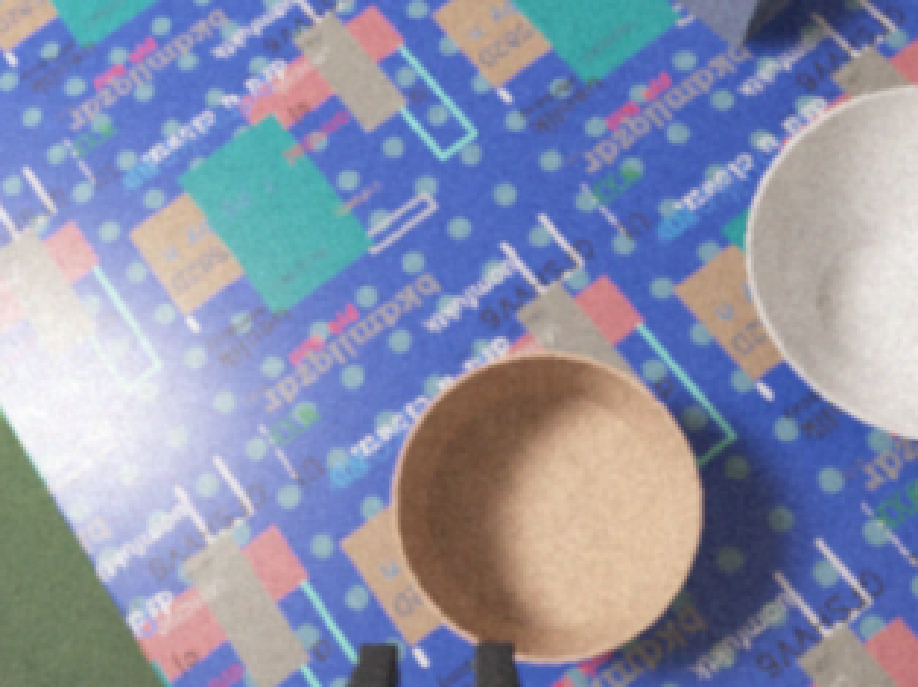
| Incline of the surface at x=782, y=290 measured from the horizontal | 51 deg |
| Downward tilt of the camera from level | 73 deg |
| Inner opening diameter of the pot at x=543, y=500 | 11.2 cm |
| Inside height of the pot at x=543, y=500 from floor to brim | 4.7 cm |
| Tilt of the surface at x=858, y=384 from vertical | 39 deg |
